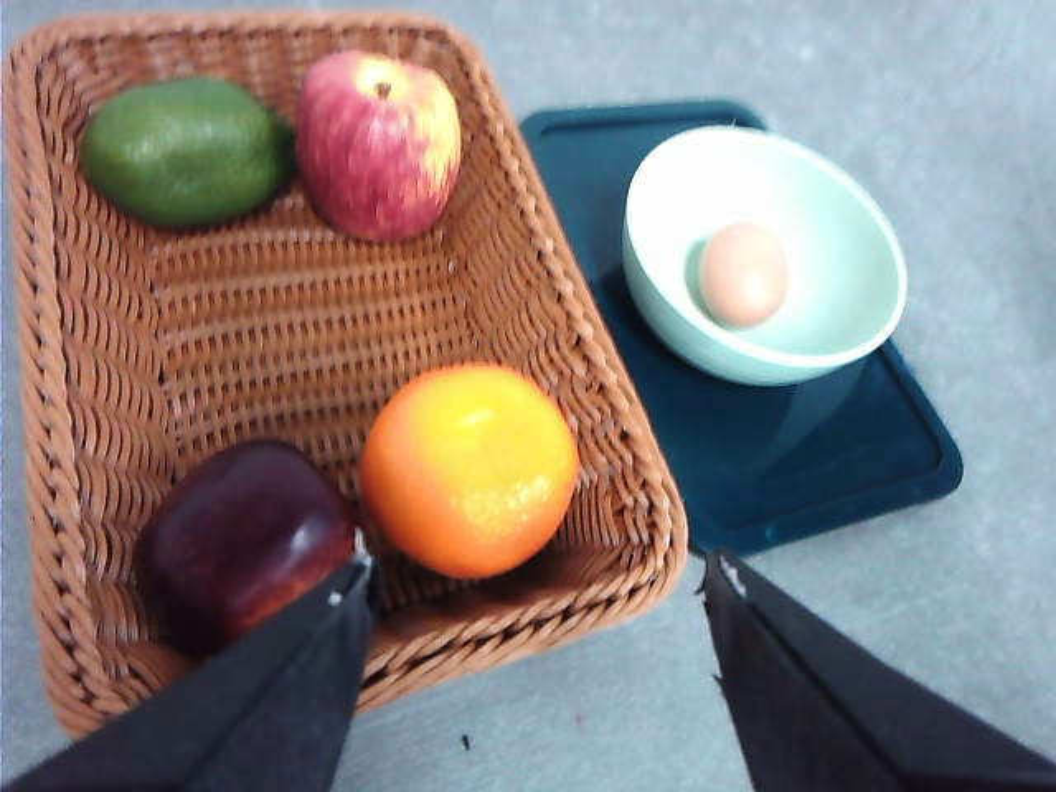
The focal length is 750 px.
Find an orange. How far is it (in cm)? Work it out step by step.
Pixel: (471, 461)
Edge pixels: (421, 563), (517, 373)
Span in the image = sqrt((517 - 421)^2 + (563 - 373)^2) = 213 px
Real span ≈ 7.4 cm
Distance = focal length * real span / span in the image = 750 * 7.4 / 213 = 26.1 cm
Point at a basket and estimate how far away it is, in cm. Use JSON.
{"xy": [174, 347], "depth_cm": 30.8}
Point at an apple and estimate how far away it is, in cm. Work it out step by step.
Pixel: (380, 131)
Edge pixels: (378, 56), (378, 240)
Span in the image = 240 - 56 = 184 px
Real span ≈ 7.7 cm
Distance = focal length * real span / span in the image = 750 * 7.7 / 184 = 31.4 cm
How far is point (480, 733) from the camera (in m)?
0.275
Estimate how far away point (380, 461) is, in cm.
25.4
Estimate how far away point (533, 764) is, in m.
0.274
